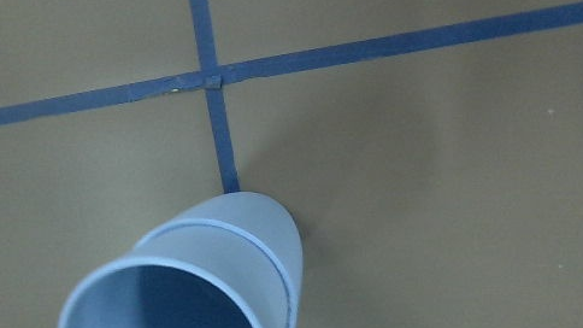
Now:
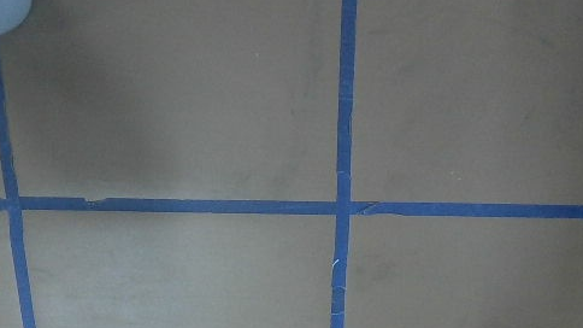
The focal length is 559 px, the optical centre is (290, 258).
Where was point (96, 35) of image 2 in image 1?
[367, 266]
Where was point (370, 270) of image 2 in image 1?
out of view
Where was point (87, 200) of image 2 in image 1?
out of view
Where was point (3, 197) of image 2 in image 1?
out of view
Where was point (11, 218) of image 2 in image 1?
out of view
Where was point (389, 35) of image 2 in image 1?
out of view
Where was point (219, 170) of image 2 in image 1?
out of view
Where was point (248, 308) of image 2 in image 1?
out of view
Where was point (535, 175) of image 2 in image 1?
out of view
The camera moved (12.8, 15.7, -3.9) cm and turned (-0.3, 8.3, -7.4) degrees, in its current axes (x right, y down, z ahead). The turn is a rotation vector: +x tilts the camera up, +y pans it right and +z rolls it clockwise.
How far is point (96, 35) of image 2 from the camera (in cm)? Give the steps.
Same point in image 1: (367, 266)
Lens distortion: small
With the camera's turn undone = (367, 266) rotated by (0.3, -8.3, 7.4) degrees = (284, 268)
Disparity in y = 268 − 35 = 233 px
Pixels from centre = 268 − 258 = 10 px
Depth = (focal length × move down − pixels from centre × move ahead) ÷ disparity = (559 × 15.7 − 10 × (-3.9)) ÷ 233 = (8776.3 − (-39)) ÷ 233 = 8815.3 ÷ 233 = 37.8 cm
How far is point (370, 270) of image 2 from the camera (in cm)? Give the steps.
Same point in image 1: out of view, so can't triangulate
Estimated depth ≈ 42.4 cm
